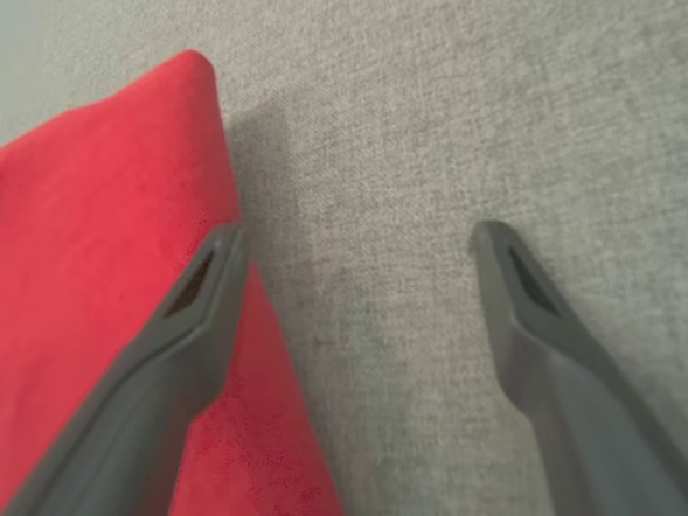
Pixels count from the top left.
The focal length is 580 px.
Find which of the point at (28, 60) and the point at (338, 189) lies farther from the camera. Answer in a sentence.
=> The more distant is the point at (28, 60).
Camera-to-point at (180, 201) range? No need to be exact. Tell me briefly.
=> Roughly 12 centimetres from the viewpoint.
Pick the farther one: the point at (297, 262) or the point at (516, 457). Answer in a sentence.
=> The point at (297, 262) lies farther out.
how far between the point at (297, 262) and the point at (516, 457)
No need to be exact. Tell me briefly.
=> 6 centimetres
